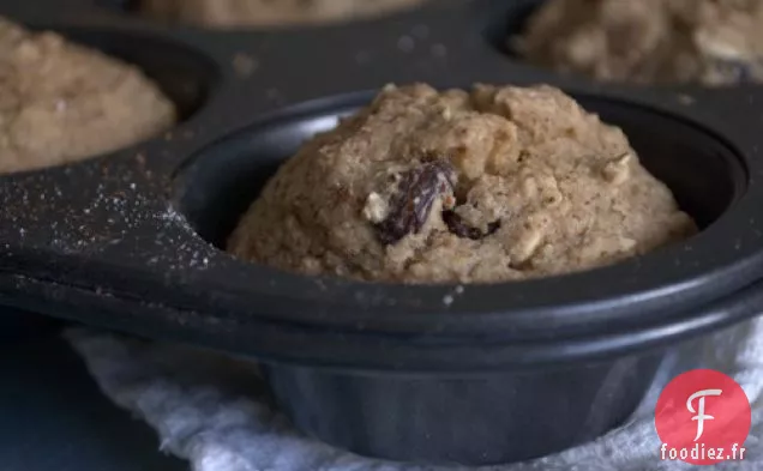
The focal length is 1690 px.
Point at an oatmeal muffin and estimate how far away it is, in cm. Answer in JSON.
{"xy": [462, 192], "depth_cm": 23.7}
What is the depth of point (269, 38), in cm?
31.1
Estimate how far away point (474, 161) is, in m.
0.239
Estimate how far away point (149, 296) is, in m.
0.220
